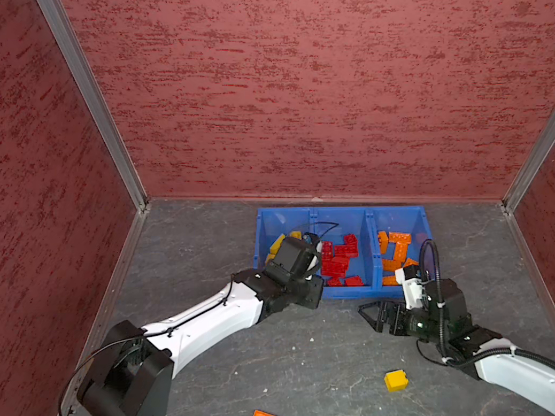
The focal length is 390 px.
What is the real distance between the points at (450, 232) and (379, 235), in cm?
24.7
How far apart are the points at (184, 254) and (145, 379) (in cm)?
70.3
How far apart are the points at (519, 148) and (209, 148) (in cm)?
89.7
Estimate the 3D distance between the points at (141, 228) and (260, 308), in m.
0.758
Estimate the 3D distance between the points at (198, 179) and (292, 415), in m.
0.756
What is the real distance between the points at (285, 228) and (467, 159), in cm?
57.5
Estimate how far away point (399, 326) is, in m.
0.777
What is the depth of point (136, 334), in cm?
46.9
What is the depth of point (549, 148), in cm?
107.6
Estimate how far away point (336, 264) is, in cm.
105.8
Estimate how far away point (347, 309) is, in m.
0.995
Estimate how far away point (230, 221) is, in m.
1.193
